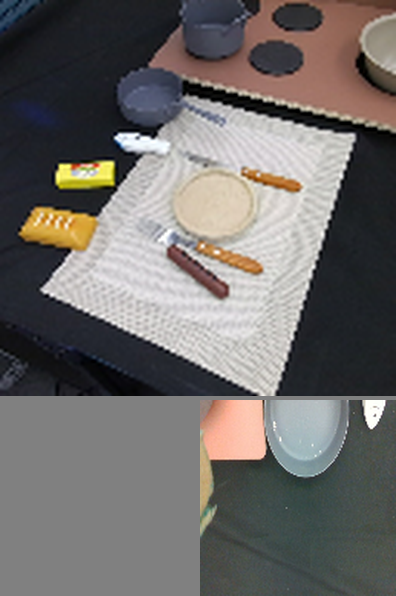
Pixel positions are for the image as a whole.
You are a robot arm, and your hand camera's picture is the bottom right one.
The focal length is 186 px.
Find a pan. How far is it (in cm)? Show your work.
Position in the image: (306, 434)
Endpoints: (268, 439), (344, 439)
Span in the image = 344 - 268 = 76 px
Physical span ≈ 11.6 cm
Depth = focal length * physical span / span in the image = 186 * 11.6 / 76 = 28.4 cm
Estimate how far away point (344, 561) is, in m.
0.378
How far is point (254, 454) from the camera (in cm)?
29.8
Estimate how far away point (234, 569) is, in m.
0.384
